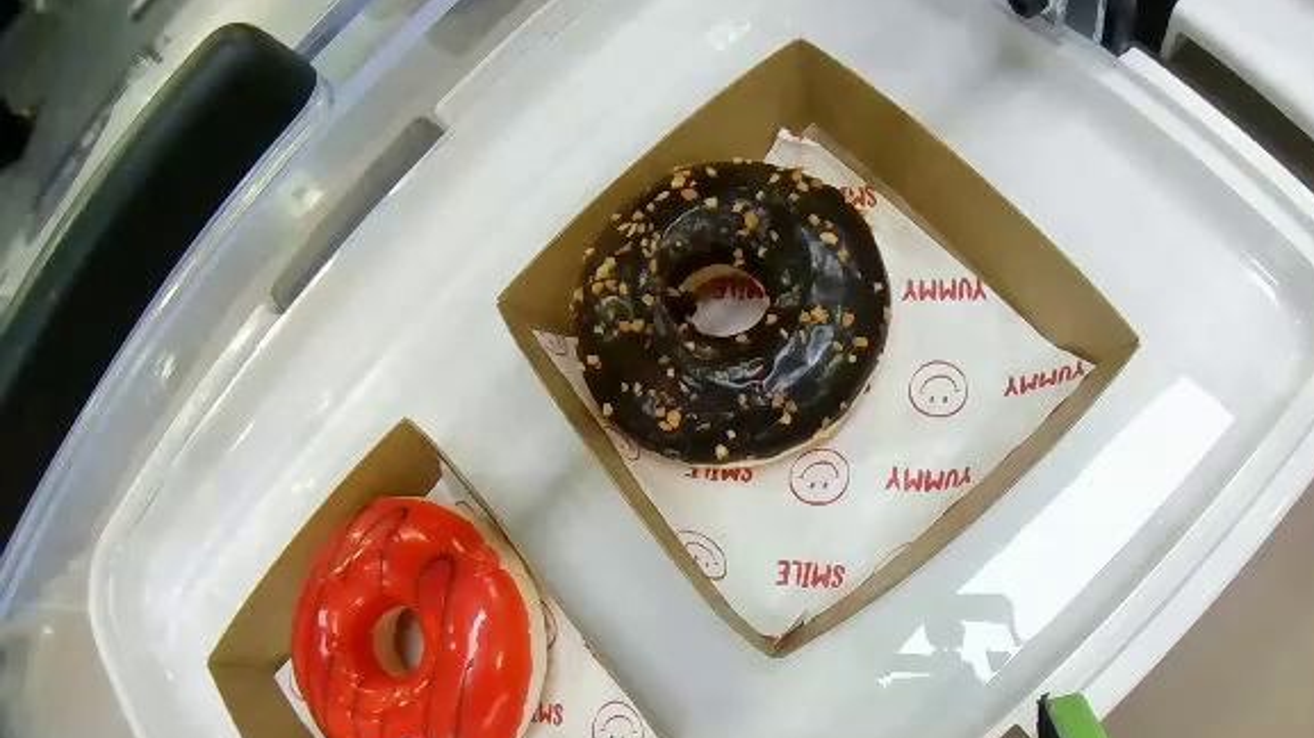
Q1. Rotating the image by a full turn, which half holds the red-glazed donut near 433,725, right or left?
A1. left

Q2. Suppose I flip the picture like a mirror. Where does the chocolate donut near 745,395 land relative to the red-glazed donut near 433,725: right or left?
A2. left

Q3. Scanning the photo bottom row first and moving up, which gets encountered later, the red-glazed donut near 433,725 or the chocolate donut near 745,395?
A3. the chocolate donut

